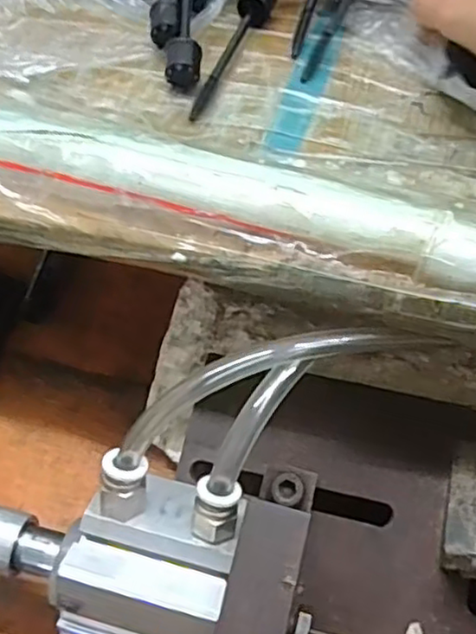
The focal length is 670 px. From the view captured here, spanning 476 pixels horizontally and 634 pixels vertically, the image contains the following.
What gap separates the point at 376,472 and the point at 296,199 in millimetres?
122

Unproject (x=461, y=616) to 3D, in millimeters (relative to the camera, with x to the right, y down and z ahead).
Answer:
(83, 112, 250)

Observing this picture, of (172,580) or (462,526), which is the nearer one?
(172,580)

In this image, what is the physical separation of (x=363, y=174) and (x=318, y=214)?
0.128ft

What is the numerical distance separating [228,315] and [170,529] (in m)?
0.118

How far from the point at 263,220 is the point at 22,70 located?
0.128 meters

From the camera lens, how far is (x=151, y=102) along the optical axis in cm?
27.0

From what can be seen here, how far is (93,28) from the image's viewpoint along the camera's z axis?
0.978 ft

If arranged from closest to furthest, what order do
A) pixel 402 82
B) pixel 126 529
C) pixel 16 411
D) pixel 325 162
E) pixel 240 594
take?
pixel 240 594 → pixel 126 529 → pixel 325 162 → pixel 402 82 → pixel 16 411

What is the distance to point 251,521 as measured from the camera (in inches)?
7.82

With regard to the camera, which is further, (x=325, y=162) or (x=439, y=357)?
(x=439, y=357)

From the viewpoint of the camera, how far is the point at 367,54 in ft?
0.944

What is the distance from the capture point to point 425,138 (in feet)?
0.843

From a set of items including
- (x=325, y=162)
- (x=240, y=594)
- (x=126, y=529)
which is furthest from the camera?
(x=325, y=162)

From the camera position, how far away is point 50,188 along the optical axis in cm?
23.1

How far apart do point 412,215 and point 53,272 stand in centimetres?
23.6

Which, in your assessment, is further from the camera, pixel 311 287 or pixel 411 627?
pixel 411 627

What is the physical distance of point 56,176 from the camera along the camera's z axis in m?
0.231

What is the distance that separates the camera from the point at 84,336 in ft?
1.199

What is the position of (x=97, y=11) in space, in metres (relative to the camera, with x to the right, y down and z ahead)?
(-0.063, -0.137, 0.299)

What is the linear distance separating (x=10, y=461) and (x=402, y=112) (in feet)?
0.787

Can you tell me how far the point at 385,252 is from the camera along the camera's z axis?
0.678 ft

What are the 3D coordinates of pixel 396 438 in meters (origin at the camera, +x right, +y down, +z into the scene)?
(0.066, 0.050, 0.275)
